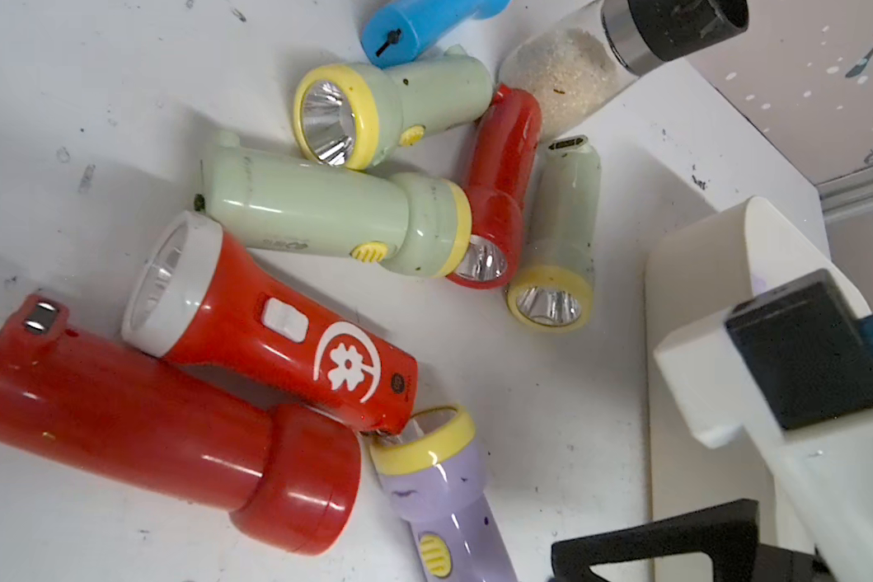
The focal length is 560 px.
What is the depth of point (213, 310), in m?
0.178
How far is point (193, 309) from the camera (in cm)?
17.4
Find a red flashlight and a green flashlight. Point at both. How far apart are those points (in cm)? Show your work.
Red flashlight: at (67, 396), depth ≈ 15.7 cm
Green flashlight: at (286, 204), depth ≈ 21.5 cm
Offset in the image plane ≈ 8.0 cm
Depth offset = 21.5 − 15.7 = 5.8 cm
Total distance = √(offset in the image plane² + depth offset²) = √(8.0² + 5.8²) = 9.9 cm
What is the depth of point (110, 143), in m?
0.215
